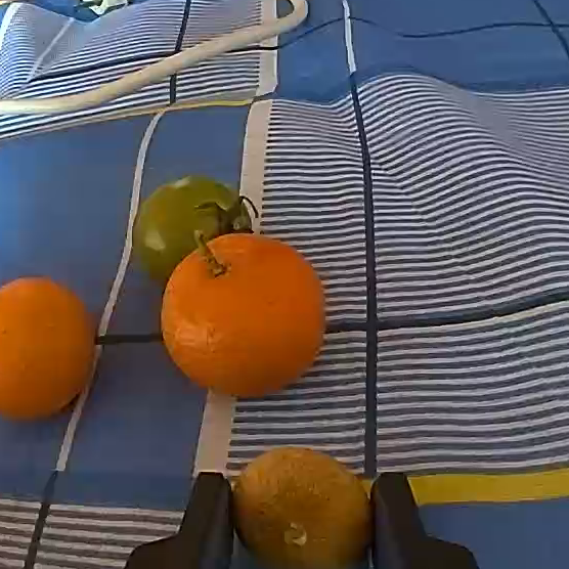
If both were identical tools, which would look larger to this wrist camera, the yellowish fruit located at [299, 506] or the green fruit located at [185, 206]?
the yellowish fruit
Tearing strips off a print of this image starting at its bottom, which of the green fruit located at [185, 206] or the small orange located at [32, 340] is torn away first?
the small orange
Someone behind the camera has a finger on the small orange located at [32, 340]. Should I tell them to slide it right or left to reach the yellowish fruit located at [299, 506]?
right
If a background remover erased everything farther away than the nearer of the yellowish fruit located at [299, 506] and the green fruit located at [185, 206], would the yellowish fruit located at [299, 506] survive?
yes
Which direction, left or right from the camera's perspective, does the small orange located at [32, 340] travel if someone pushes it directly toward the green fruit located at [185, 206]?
right
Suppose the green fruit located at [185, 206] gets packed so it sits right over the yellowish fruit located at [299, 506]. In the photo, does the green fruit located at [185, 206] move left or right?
right
